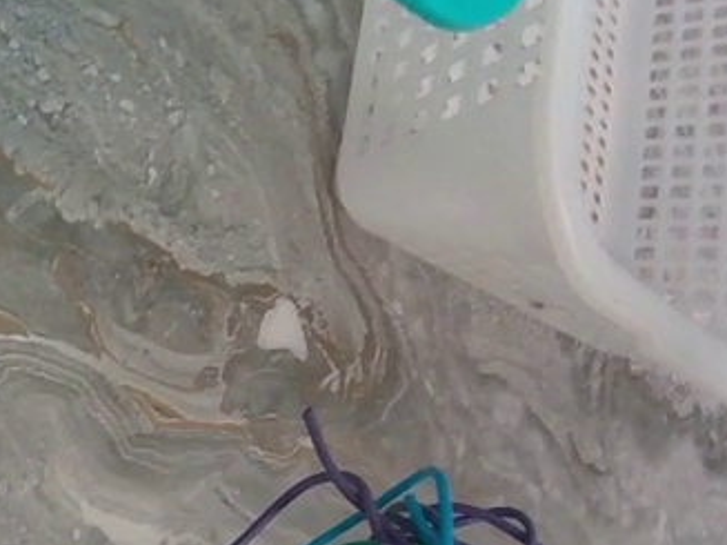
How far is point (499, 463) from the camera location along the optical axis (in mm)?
357

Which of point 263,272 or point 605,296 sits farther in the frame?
point 263,272

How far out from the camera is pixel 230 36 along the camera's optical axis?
26.2 centimetres

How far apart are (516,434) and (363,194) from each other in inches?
5.85

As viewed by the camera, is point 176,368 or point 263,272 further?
point 263,272

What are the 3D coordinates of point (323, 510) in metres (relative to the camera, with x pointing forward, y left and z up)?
(0.278, 0.013, -0.077)

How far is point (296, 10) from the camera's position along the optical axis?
11.23 inches

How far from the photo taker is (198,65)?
0.252 m

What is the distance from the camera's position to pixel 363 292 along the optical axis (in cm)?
30.0

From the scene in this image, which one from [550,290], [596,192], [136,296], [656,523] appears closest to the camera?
[136,296]

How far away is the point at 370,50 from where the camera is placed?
28.4 centimetres

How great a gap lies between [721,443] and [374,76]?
1.267 ft

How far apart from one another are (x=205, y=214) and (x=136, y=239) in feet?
0.083

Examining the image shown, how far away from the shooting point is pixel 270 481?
0.262m

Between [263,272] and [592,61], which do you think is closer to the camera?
[263,272]

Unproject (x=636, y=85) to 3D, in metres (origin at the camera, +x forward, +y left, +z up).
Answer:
(0.450, -0.136, 0.093)

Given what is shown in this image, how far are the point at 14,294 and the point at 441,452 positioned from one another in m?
0.179

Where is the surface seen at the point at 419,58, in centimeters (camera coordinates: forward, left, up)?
(25.6, -1.6, 6.1)

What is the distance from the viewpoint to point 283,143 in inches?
10.88

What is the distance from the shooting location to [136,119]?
235mm

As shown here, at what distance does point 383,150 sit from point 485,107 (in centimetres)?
4.8

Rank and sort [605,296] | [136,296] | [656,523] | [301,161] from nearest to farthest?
1. [605,296]
2. [136,296]
3. [301,161]
4. [656,523]

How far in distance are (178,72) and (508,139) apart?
9.9cm
